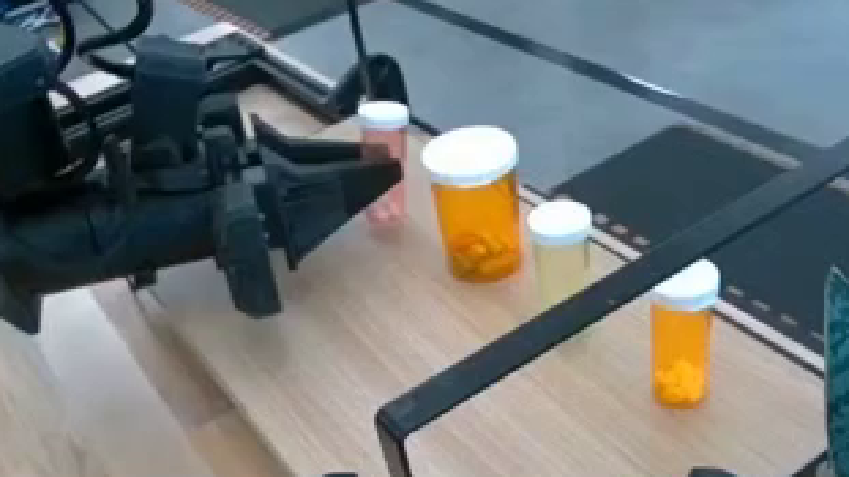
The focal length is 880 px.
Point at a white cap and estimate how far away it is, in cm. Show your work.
Pixel: (470, 154)
Edges: (425, 164), (517, 149)
Span in the image = sqrt((517 - 425)^2 + (164 - 149)^2) = 93 px
Actual span ≈ 4.3 cm
Distance from the camera = focal length * actual span / span in the image = 880 * 4.3 / 93 = 40.7 cm
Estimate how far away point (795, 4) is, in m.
2.857
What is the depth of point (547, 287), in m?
0.393
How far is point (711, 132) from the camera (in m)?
2.335
